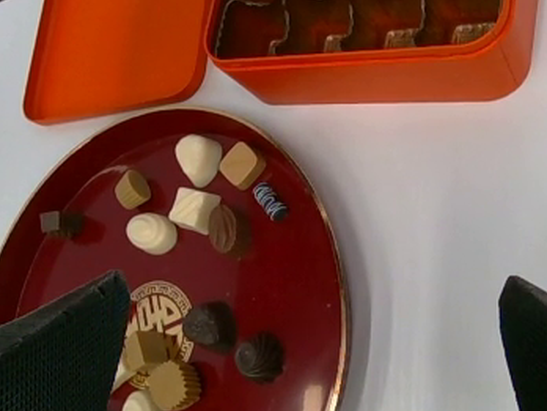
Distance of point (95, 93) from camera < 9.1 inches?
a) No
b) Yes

a) No

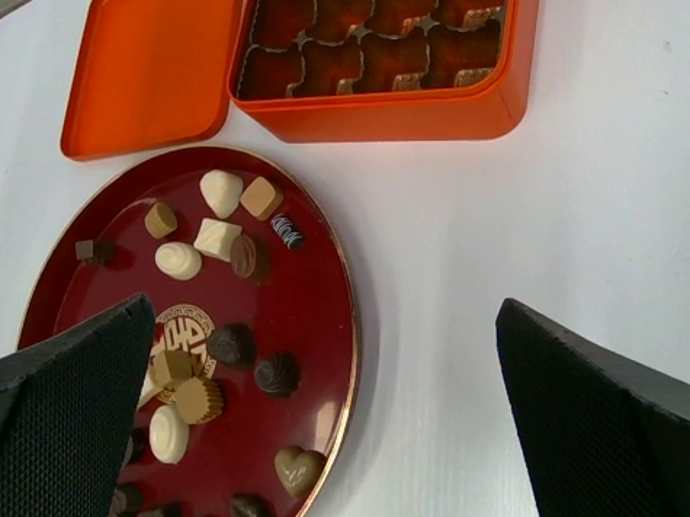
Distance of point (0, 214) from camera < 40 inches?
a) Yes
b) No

a) Yes

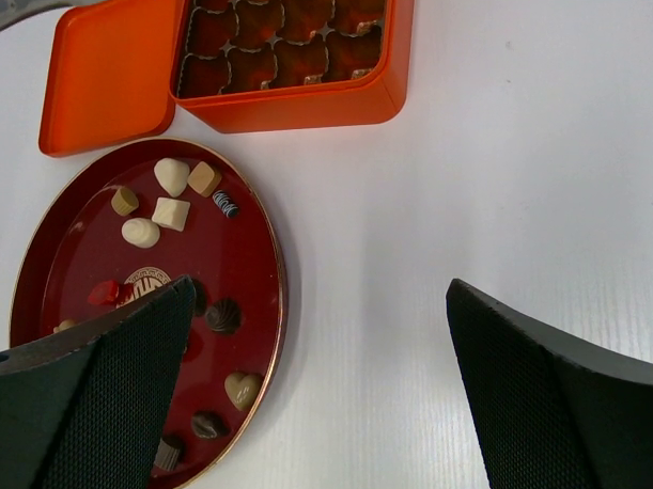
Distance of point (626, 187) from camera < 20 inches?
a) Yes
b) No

a) Yes

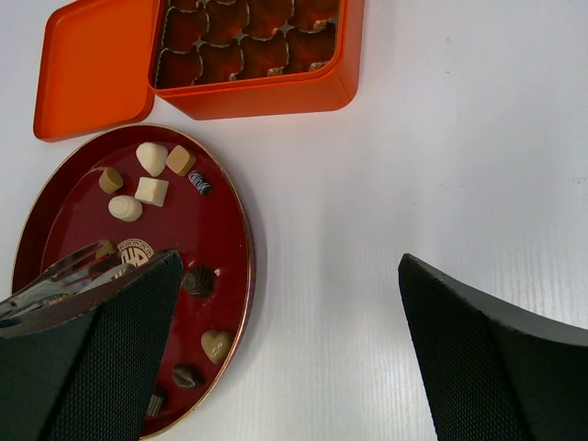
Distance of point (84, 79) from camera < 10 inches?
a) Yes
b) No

b) No

